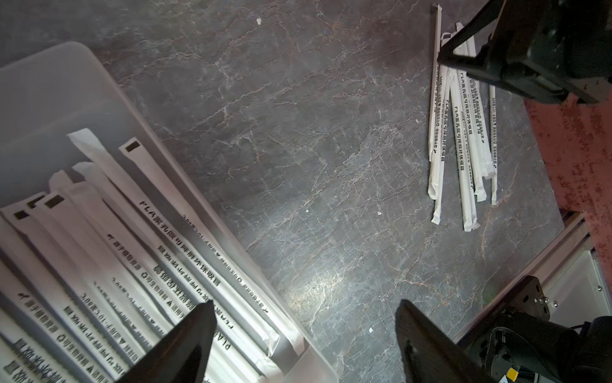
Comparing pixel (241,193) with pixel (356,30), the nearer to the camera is pixel (241,193).
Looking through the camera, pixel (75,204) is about 6.4 inches away.
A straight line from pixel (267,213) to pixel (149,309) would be 4.7 inches long.
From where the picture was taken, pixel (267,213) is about 8.7 inches away.
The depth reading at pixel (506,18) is 6.1 inches.
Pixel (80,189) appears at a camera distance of 6.5 inches.
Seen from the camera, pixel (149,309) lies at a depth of 6.7 inches.
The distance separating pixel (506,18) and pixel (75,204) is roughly 13.6 inches.
